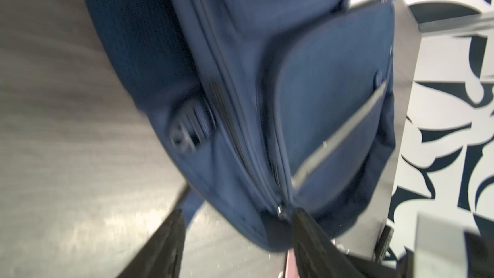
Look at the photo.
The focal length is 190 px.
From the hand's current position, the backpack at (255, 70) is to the right.
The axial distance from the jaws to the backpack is 5 cm.
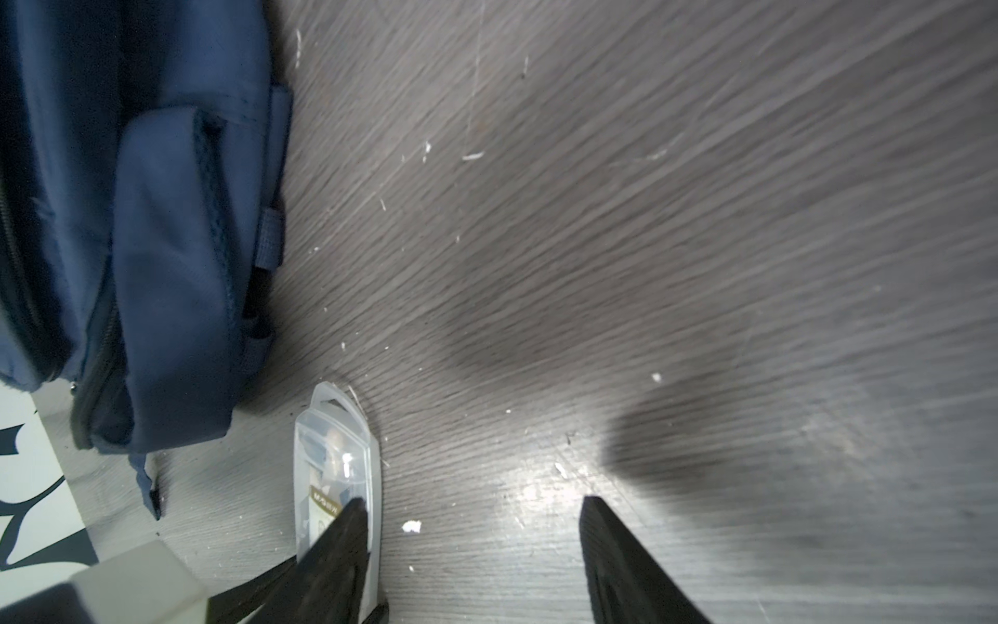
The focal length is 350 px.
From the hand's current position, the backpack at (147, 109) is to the left.
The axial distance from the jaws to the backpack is 8 cm.
